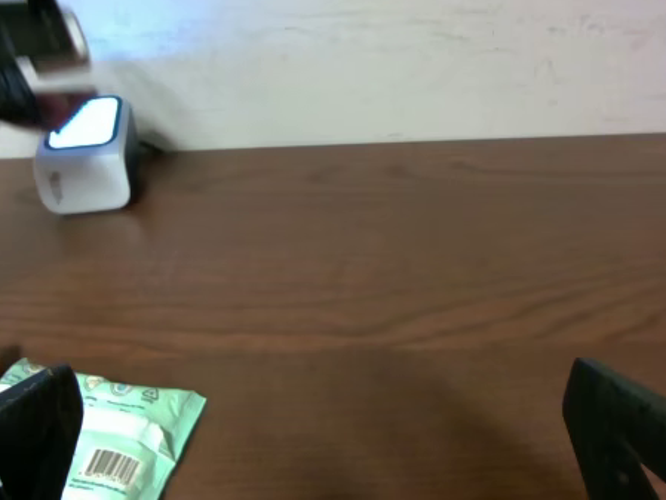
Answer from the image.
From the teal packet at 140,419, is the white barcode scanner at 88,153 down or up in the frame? up
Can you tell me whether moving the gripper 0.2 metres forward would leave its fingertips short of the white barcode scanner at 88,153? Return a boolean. true
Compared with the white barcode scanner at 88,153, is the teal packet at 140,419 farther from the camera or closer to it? closer
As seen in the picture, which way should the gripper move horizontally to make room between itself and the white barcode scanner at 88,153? right
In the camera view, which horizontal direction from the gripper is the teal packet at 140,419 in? left
